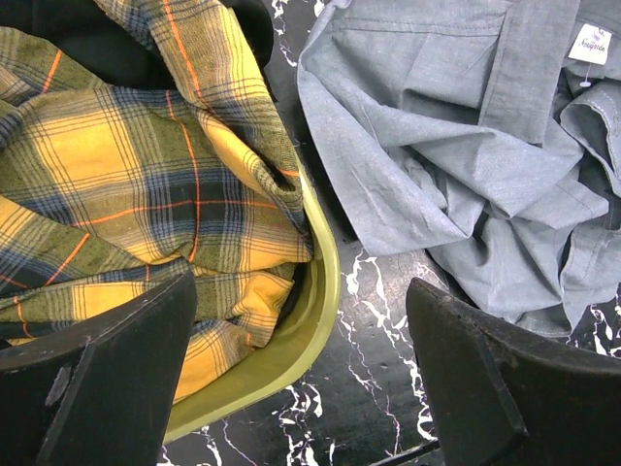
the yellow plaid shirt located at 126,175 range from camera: 27.4 centimetres
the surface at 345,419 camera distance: 38.7 centimetres
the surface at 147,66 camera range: 25.1 centimetres
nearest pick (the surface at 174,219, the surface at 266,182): The surface at 266,182
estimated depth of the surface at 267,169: 21.6 centimetres
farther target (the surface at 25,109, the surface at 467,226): The surface at 467,226
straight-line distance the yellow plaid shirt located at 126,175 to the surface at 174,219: 4.6 centimetres
